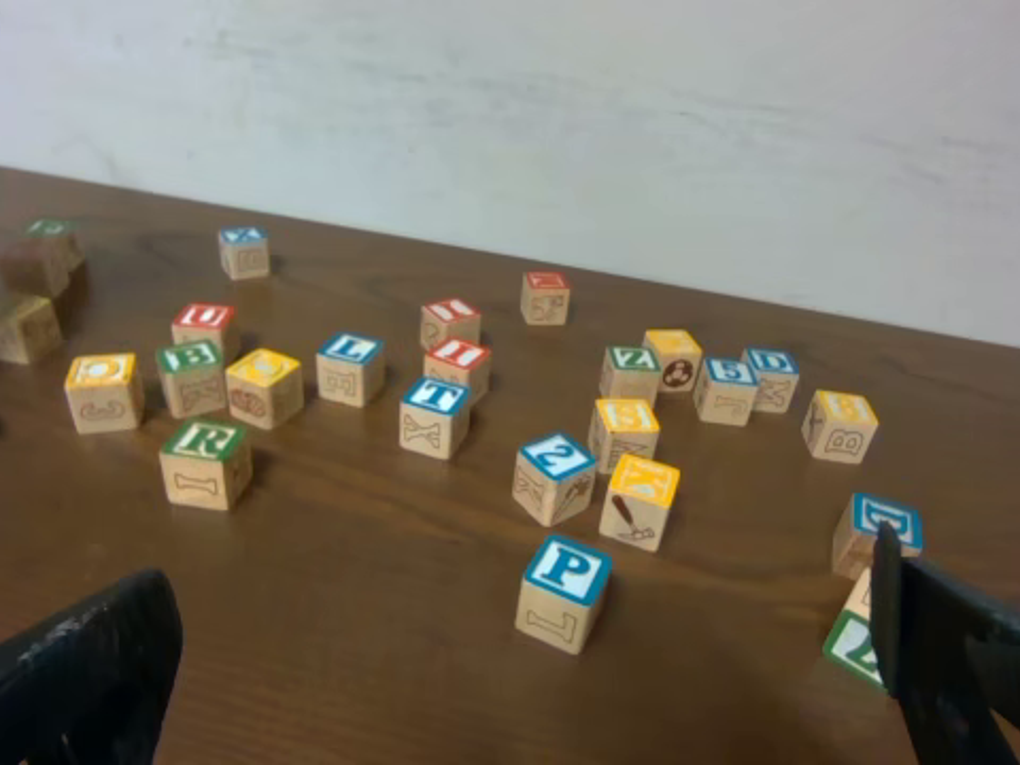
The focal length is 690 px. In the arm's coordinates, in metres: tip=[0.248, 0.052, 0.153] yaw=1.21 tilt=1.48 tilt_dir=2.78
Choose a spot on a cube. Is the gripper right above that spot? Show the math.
Cube: at (566, 574)
Where the gripper would land: below the picture
Gap right in the picture ≈ 0.027 m
Gap up in the picture ≈ 0.135 m
Picture right, in the arm's axes = (cos(yaw), sin(yaw)) = (cos(1.21), sin(1.21)) = (0.353, 0.936)
Picture up, in the arm's axes = (-sin(yaw), cos(yaw)) = (-0.936, 0.353)
Move = gap right * picture right + gap up * picture up = 0.027 * (0.353, 0.936) + 0.135 * (-0.936, 0.353) = (-0.117, 0.073) m
New position = tip + move = (0.248, 0.052) + (-0.117, 0.073) = (0.131, 0.125) m
Distance to move = sqrt((-0.117)^2 + 0.073^2) = 0.138 m
Lined up (within 0.02 m)? 0.138 >= 0.02, so no
